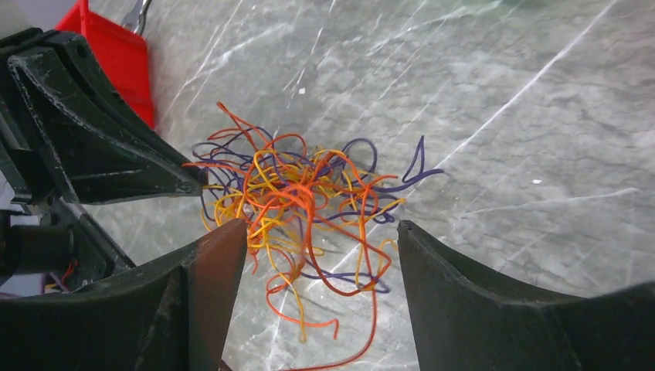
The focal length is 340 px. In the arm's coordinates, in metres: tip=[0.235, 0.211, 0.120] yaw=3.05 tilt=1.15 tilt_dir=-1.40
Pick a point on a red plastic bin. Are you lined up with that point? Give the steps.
Red plastic bin: pixel (119, 46)
Where the gripper would land if lowered vertically: (402, 236)
Offset right in the image ≈ -0.332 m
Offset up in the image ≈ 0.234 m
Image right, in the arm's axes = (cos(yaw), sin(yaw)) = (cos(3.05), sin(3.05)) = (-0.996, 0.091)
Image up, in the arm's axes = (-sin(yaw), cos(yaw)) = (-0.091, -0.996)
Move = offset right × image right + offset up × image up = -0.332 × (-0.996, 0.091) + 0.234 × (-0.091, -0.996) = (0.309, -0.263) m
New position = tip + move = (0.235, 0.211) + (0.309, -0.263) = (0.544, -0.052) m
Distance to move = √(0.309² + (-0.263)²) = 0.406 m
Lined up (within 0.02 m)? 0.406 ≥ 0.02, so no
